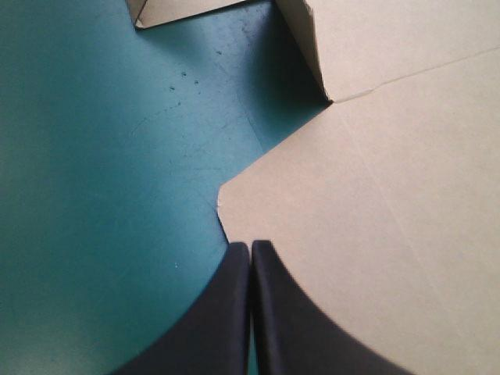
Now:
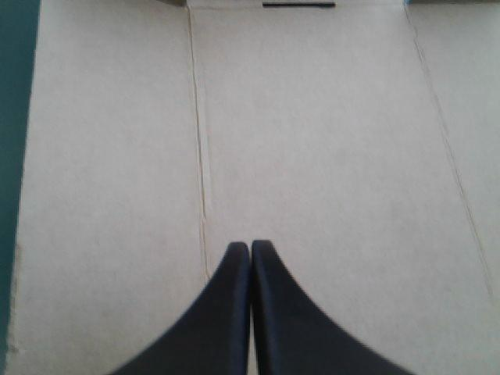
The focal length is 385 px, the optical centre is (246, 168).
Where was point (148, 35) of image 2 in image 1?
out of view
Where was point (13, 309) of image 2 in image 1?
out of view
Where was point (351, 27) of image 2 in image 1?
out of view
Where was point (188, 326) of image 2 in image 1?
on the gripper
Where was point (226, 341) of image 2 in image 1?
on the gripper
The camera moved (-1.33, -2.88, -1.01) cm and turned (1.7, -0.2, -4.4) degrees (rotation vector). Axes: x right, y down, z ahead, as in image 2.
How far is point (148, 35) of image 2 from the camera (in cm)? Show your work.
Same point in image 1: out of view, so can't triangulate
Estimated depth ≈ 30.0 cm
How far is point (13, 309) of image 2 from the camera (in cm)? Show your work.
Same point in image 1: out of view, so can't triangulate
Estimated depth ≈ 22.5 cm
